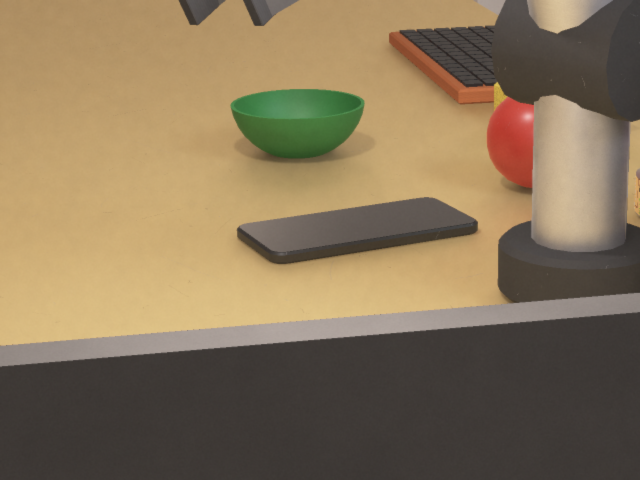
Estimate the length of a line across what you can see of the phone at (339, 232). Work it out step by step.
Actual size ≈ 15.8 cm
Endpoints: (250, 246), (466, 214)
Apparent size = √((466 − 250)² + (246 − 214)²) = 218 px
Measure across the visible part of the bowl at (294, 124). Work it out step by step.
Actual size ≈ 9.7 cm
Endpoints: (237, 124), (357, 124)
Apparent size = 357 − 237 = 120 px
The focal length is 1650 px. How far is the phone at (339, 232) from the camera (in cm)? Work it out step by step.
Distance from the camera = focal length × actual size / apparent size = 1650 × 15.8 / 218 = 119.6 cm
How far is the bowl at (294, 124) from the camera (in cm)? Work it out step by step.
Distance from the camera = focal length × actual size / apparent size = 1650 × 9.7 / 120 = 133.4 cm
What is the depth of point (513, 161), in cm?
121.1
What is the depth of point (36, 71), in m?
1.690
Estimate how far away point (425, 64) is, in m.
1.628
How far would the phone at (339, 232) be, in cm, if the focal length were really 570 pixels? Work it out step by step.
Distance from the camera = focal length × actual size / apparent size = 570 × 15.8 / 218 = 41.3 cm
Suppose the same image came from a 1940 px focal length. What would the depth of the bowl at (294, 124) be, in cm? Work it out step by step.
Distance from the camera = focal length × actual size / apparent size = 1940 × 9.7 / 120 = 156.8 cm
